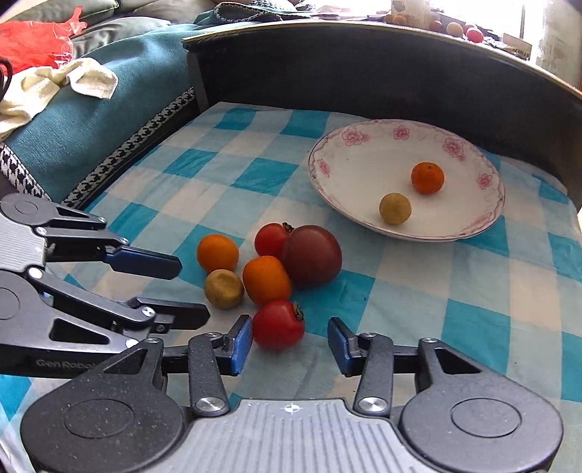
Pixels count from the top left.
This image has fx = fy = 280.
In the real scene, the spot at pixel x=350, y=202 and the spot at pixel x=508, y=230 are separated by 15.6 centimeters, point to point.
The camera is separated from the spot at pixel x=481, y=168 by 22.1 centimeters.
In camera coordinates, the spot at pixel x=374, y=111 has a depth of 32.6 centimeters.
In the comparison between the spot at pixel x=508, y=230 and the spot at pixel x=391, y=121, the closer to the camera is the spot at pixel x=508, y=230.
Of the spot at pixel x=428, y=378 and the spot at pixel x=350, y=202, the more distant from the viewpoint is the spot at pixel x=350, y=202.
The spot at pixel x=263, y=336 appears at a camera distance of 14.8 centimeters.
